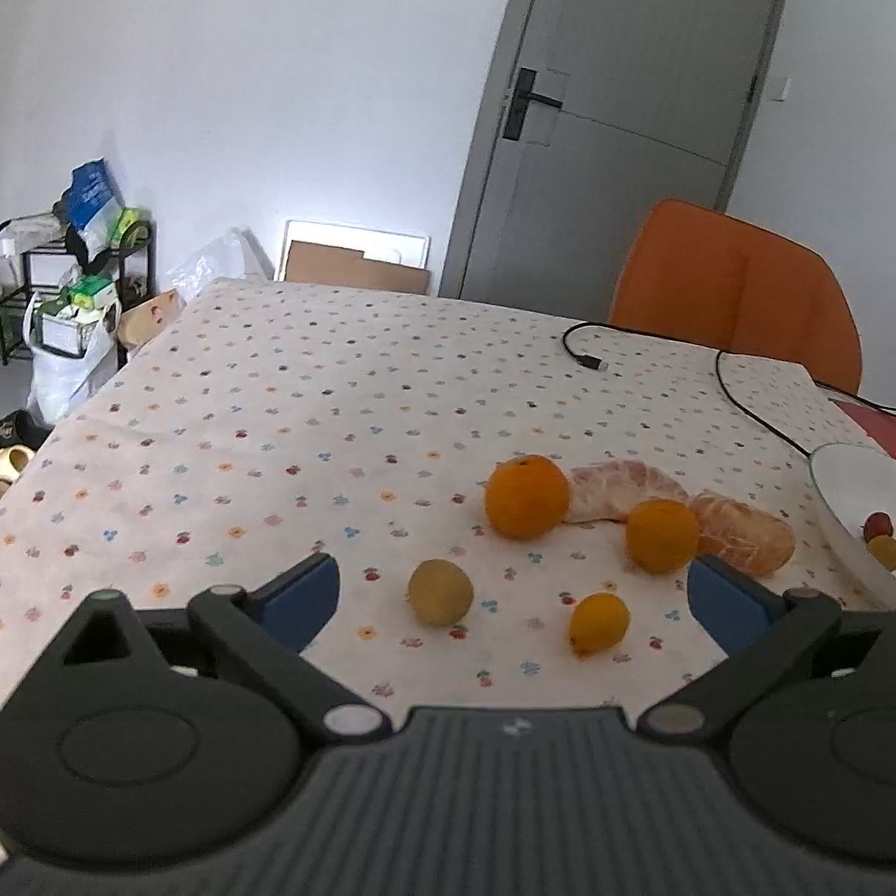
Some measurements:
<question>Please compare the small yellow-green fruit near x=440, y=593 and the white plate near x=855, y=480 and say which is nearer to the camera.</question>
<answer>The small yellow-green fruit, it seems.</answer>
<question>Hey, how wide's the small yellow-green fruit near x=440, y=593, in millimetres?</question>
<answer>Around 27 mm across.</answer>
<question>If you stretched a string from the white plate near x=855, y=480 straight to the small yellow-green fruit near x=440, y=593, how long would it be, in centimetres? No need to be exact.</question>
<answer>~34 cm</answer>
